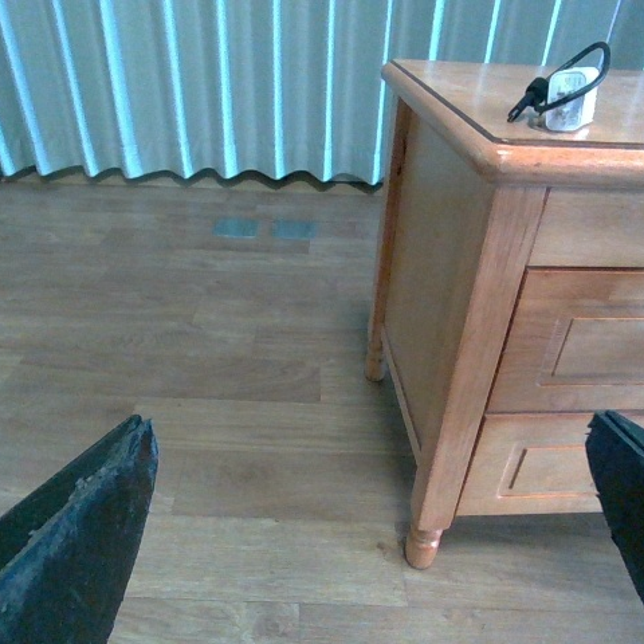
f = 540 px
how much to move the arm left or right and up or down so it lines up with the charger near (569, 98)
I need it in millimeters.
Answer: Right by 158mm, up by 24mm.
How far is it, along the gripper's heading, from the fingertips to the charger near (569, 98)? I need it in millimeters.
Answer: 299mm.
